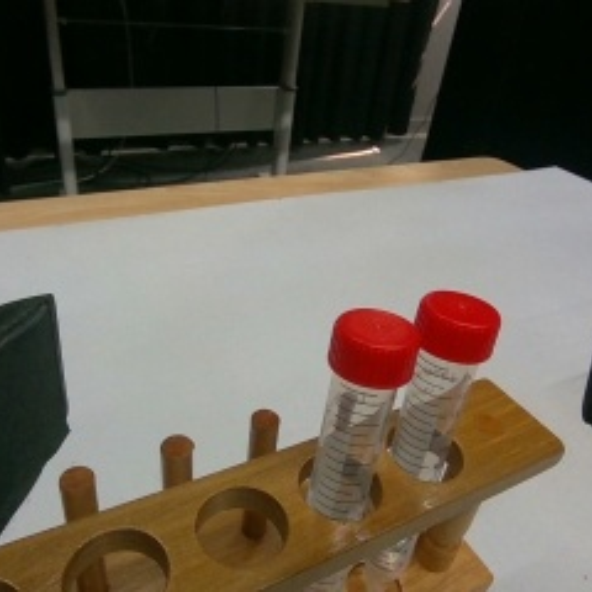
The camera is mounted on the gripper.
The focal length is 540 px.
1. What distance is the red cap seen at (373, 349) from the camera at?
approximately 4.7 inches
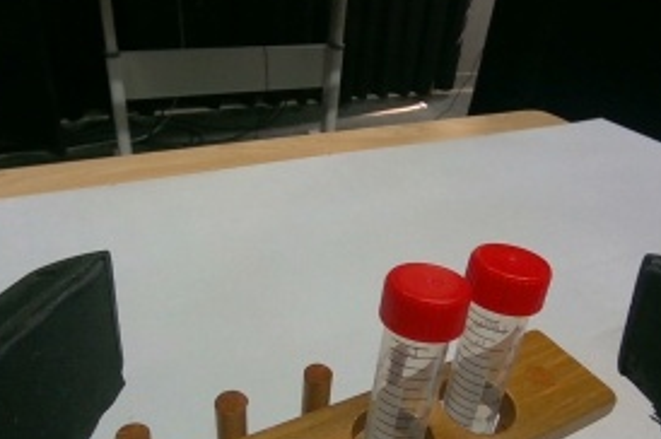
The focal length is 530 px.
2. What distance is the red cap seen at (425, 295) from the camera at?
approximately 4.7 inches
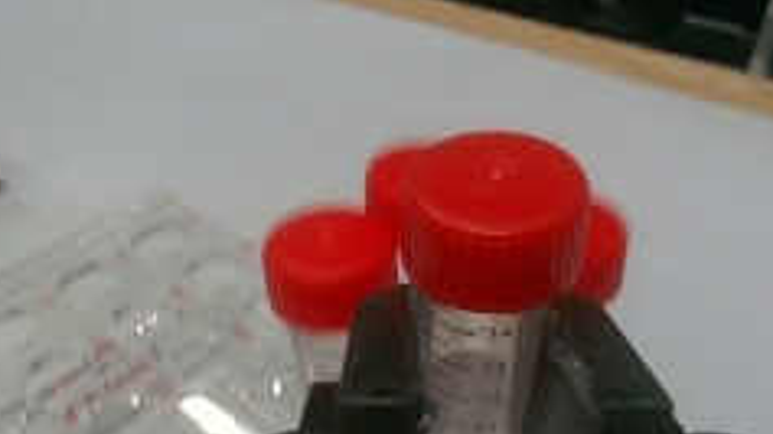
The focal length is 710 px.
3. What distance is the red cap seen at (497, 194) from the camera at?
approximately 3.0 inches
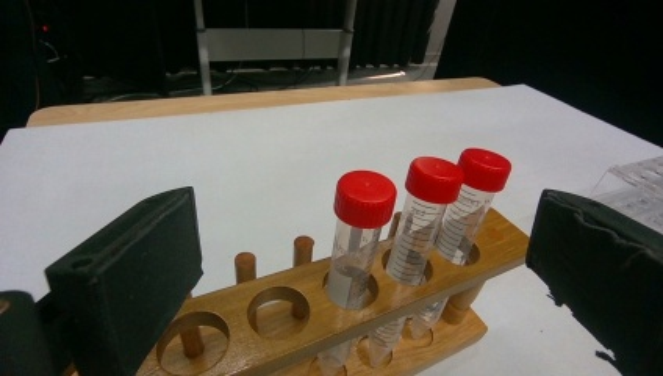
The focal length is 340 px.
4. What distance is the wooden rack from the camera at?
approximately 4.8 inches
